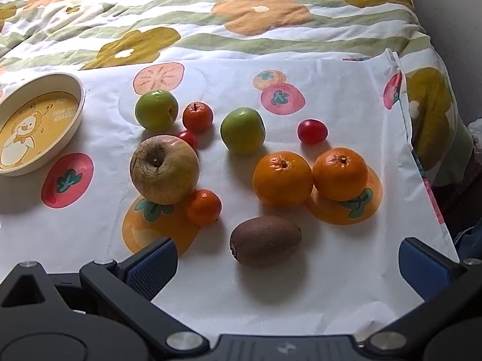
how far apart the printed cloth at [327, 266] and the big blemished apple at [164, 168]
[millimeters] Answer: approx 182 mm
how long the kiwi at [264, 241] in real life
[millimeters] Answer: 66 mm or so.
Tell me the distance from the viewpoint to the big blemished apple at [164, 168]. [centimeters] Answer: Around 31.9 cm.
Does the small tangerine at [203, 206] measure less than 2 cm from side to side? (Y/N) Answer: N
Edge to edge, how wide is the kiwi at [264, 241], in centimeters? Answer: About 4.6 cm across.
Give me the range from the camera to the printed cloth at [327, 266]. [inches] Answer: Depth: 12.6 in.
